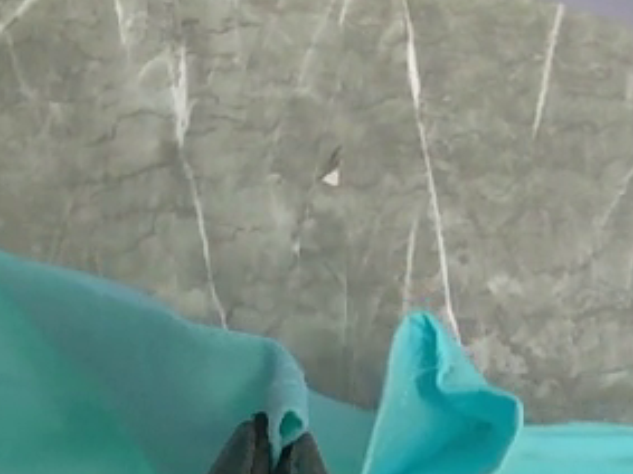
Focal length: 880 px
Input: Along the viewing direction, how far away is point <600, 63>?
Output: 40.8 cm
Input: what is distance between point <119, 117> and point <600, 63>
Output: 23.6 cm
Input: What's the depth to point <119, 117>?
Output: 27.2 cm
